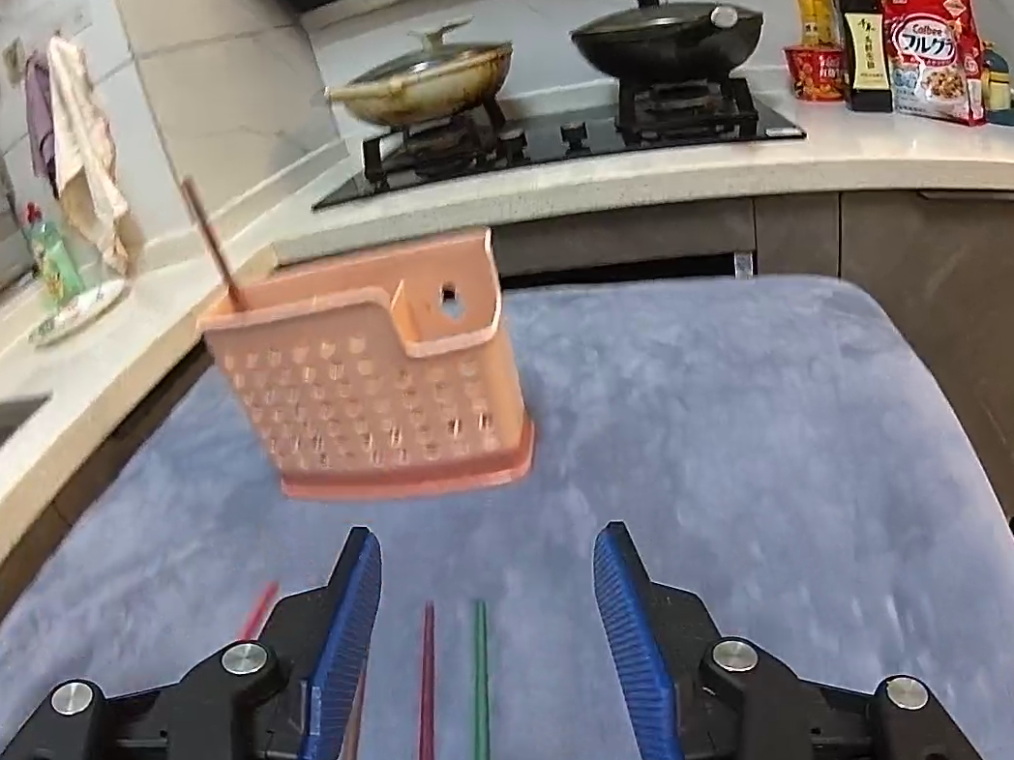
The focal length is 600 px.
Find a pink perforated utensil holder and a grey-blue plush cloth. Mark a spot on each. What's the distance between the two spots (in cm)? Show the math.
Pink perforated utensil holder: at (372, 371), depth ≈ 33.8 cm
Grey-blue plush cloth: at (786, 468), depth ≈ 33.0 cm
Difference across the image ≈ 25.2 cm
Depth difference = 33.8 − 33.0 = 0.8 cm
Distance = √(difference across the image² + depth difference²) = √(25.2² + 0.8²) = 25.2 cm
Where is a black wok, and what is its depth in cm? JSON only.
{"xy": [657, 40], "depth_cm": 72.0}
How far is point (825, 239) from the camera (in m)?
0.675
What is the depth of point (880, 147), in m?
0.617
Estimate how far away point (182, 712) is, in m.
0.062
